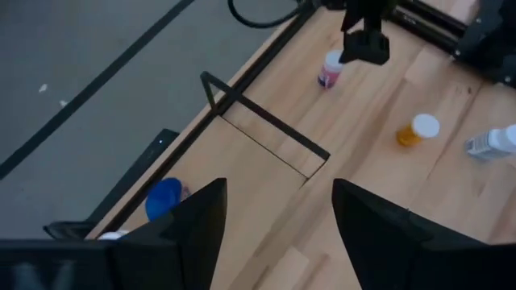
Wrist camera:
Q1. After a vertical flip of this frame, where would the white cap @ x=425, y=126 appear: left or right?
A1. right

Q2. Which image direction, right or left, takes a centred tool toward the blue bottle @ x=164, y=197?
A2. left

Q3. To nest the blue bottle @ x=164, y=197 onto the white cap @ x=425, y=126, which horizontal direction must the blue bottle @ x=164, y=197 move as the camera sees it: right or left?
A3. right

Q4. Which of the blue bottle @ x=164, y=197 or the white cap @ x=425, y=126 has the larger y coordinate if y increases upward in the image?
A4. the white cap

